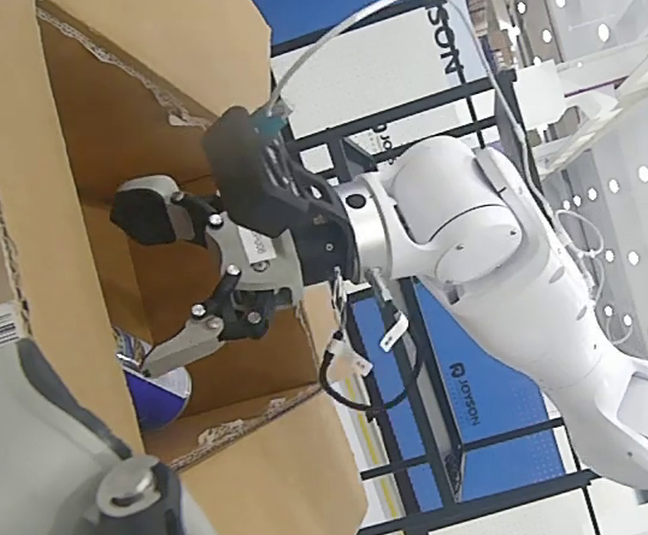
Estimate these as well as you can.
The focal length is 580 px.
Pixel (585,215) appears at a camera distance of 6484 mm.
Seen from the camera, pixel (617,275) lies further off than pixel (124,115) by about 5714 mm.
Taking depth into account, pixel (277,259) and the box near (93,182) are 236 mm apart.
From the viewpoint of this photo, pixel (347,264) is 409 mm away.
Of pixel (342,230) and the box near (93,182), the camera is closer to pixel (342,230).
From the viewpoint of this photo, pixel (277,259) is 404 mm away.
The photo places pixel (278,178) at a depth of 325 mm.
